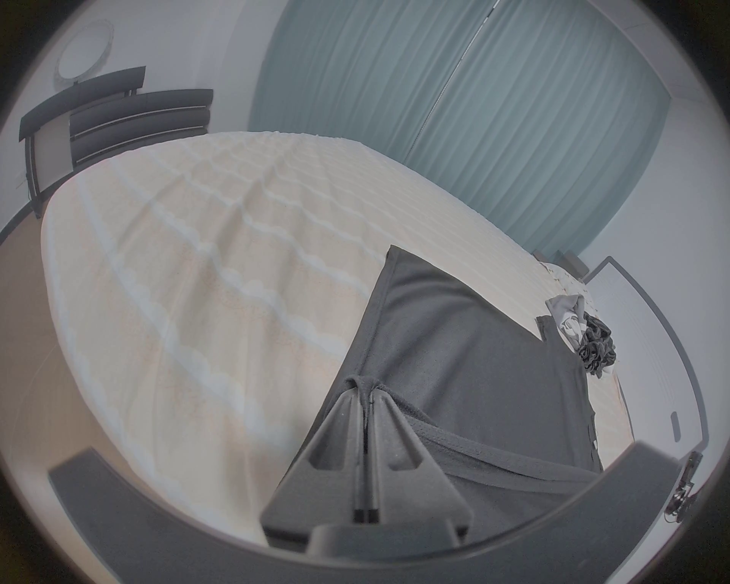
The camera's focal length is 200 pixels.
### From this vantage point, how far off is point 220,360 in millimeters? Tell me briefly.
Measured from the camera, point 220,360 is 110 millimetres away.

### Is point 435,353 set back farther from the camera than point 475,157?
no

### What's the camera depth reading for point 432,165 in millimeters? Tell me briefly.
By my estimate, point 432,165 is 1287 millimetres from the camera.

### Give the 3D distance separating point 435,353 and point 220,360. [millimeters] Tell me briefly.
distance from point 435,353 to point 220,360 is roughly 185 millimetres

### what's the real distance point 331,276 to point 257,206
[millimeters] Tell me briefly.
distance from point 331,276 to point 257,206 is roughly 146 millimetres

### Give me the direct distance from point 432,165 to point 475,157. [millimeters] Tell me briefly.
Going straight from point 432,165 to point 475,157 covers 328 millimetres.

